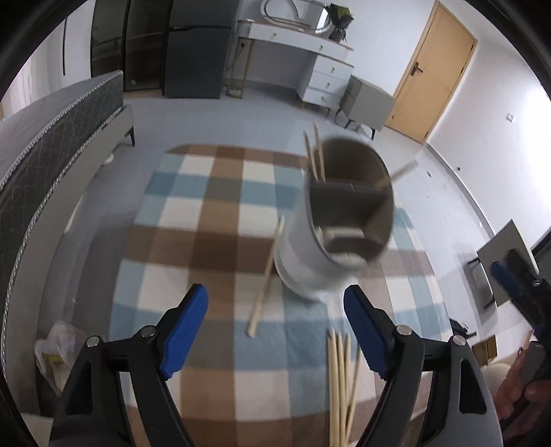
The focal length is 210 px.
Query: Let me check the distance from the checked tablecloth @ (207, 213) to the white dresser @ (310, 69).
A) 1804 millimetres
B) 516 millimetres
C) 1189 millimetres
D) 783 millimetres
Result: A)
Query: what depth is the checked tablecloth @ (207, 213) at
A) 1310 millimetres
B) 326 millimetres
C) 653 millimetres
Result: B)
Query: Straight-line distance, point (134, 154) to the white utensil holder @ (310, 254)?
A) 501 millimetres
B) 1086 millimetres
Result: B)
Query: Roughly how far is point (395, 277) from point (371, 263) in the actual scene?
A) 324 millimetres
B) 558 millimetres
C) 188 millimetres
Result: C)
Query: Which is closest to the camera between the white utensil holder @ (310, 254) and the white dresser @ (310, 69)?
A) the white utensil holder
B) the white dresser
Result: A)
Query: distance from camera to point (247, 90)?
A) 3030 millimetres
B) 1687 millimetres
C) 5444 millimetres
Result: B)
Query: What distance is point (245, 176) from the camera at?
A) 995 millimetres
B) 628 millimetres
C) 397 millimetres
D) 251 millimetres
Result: C)
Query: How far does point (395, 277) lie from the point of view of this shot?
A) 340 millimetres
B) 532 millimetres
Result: A)
